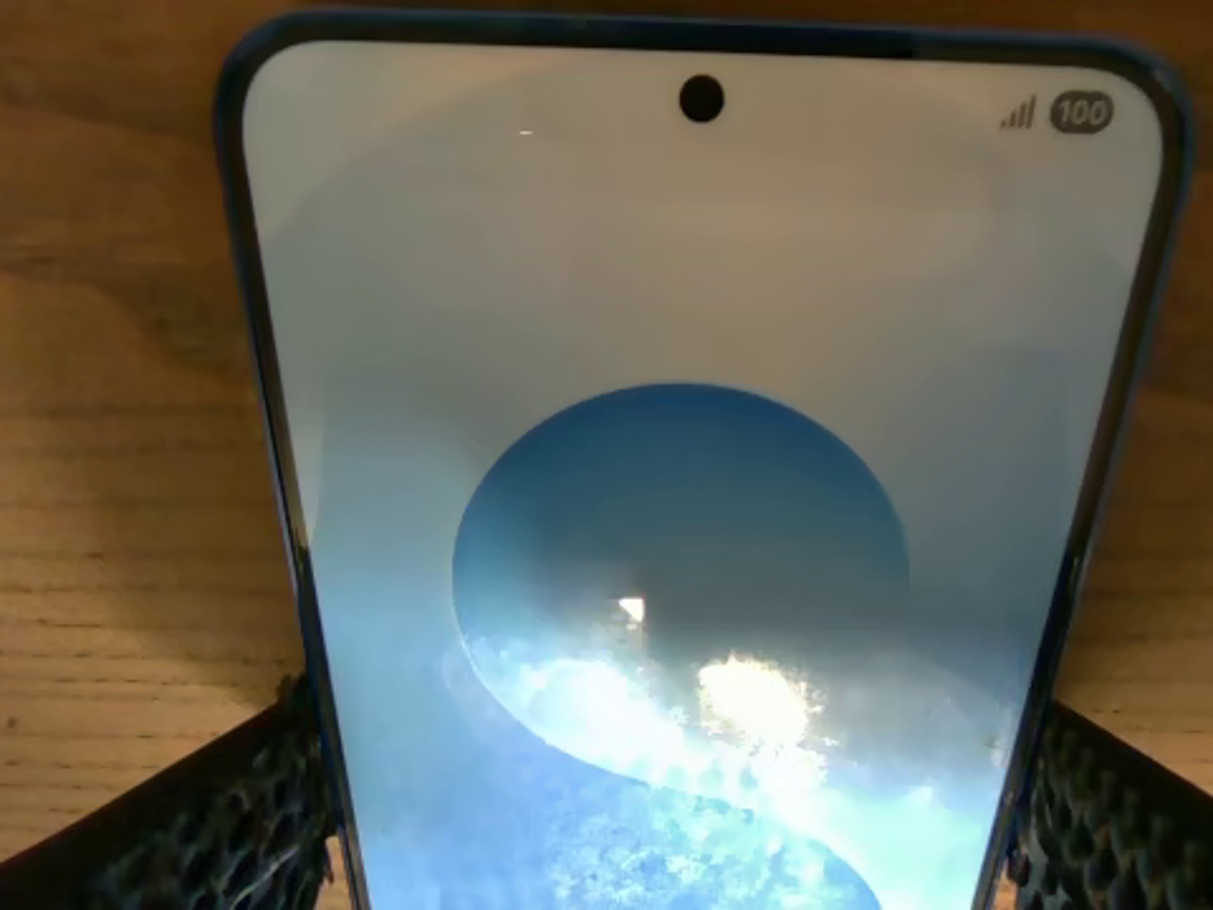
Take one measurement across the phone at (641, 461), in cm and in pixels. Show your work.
Actual span ≈ 7.6 cm
Endpoints: (274, 461), (1110, 461)
Span in pixels = 1110 − 274 = 836 px
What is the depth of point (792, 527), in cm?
7.5
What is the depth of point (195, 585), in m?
0.088
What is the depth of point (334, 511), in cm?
7.6
